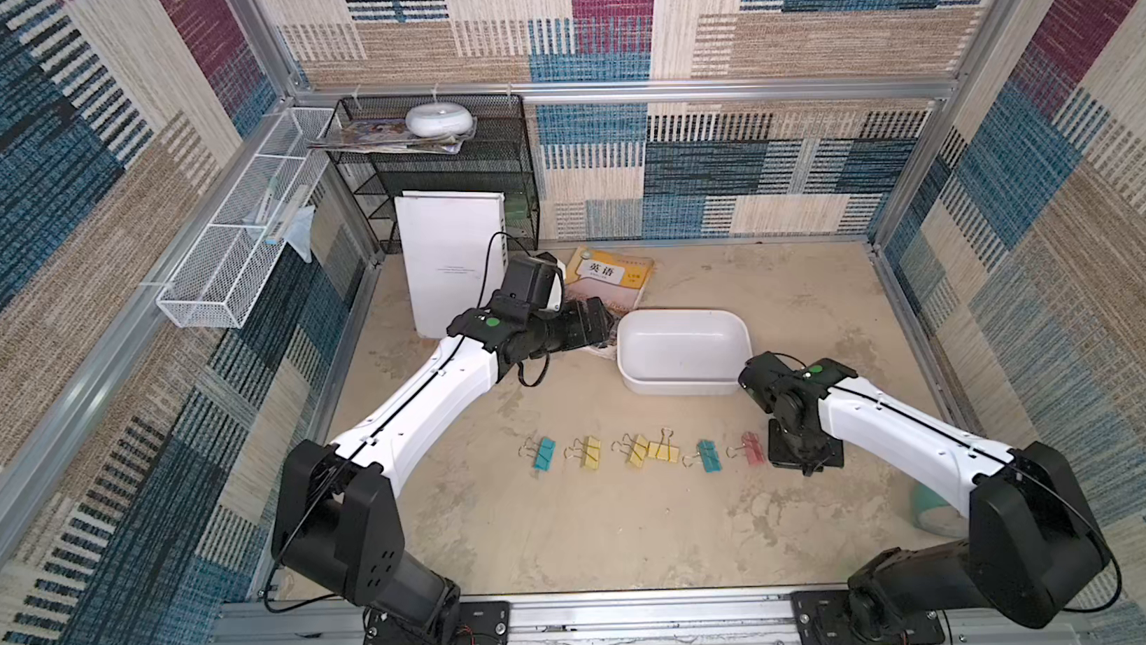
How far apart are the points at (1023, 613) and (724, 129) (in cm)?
85.9
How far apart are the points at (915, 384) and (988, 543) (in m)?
0.64
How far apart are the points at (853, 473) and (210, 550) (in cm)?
98.9
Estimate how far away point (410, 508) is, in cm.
85.7
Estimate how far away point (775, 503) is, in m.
0.86
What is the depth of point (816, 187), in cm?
116.4
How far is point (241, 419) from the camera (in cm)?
81.9
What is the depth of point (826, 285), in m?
1.16
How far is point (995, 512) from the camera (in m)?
0.42
